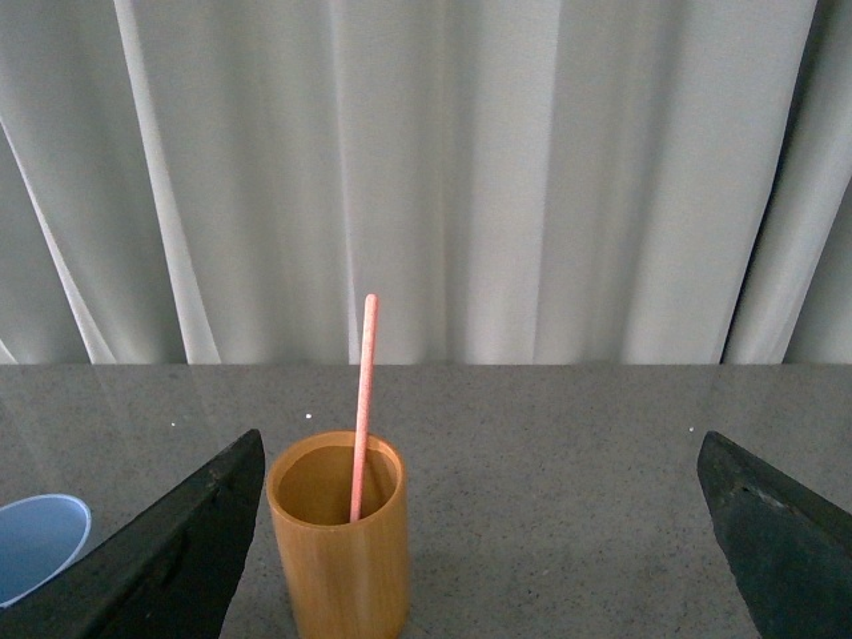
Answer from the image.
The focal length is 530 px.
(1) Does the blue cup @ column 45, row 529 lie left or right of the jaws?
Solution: left
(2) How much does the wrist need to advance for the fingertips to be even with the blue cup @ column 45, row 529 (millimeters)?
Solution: about 146mm
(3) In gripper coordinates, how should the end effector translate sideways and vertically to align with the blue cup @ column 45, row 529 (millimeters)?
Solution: left 249mm and down 207mm
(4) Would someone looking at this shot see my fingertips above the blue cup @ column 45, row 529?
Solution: yes
